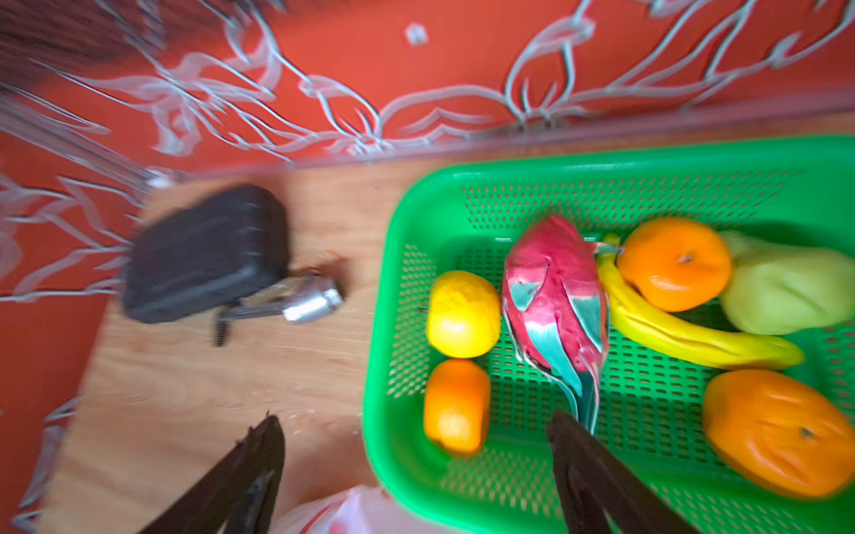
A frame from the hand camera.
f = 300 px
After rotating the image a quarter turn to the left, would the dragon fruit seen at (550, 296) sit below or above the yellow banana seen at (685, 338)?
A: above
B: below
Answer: B
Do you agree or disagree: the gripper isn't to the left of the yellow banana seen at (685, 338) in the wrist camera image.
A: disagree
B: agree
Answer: A
